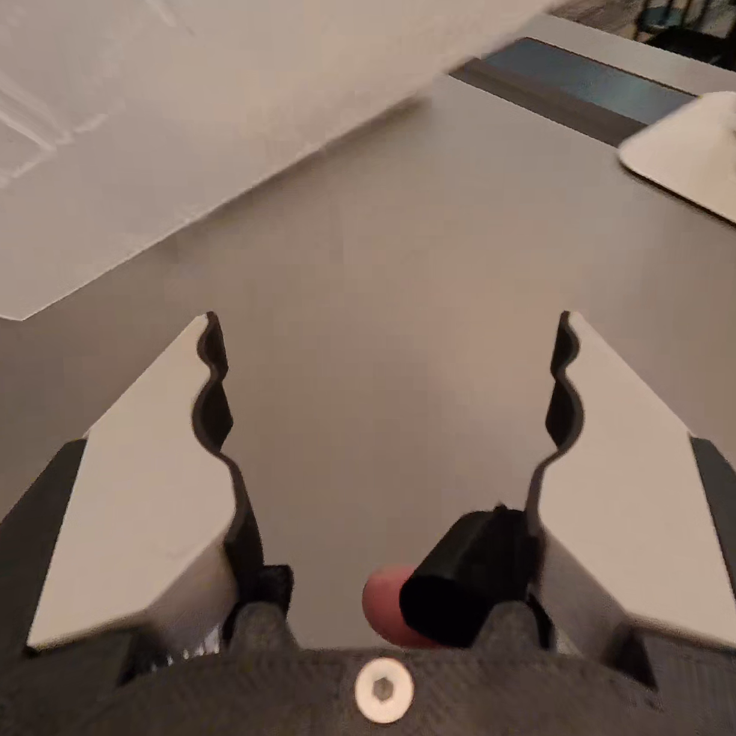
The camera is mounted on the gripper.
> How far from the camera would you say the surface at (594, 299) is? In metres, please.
0.308 m
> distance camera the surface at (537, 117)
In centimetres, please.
43.2 cm
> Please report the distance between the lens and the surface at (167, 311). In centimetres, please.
34.1 cm
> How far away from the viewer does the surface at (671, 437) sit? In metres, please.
0.085 m
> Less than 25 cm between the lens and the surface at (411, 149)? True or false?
false
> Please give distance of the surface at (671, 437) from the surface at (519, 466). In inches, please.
6.8 in
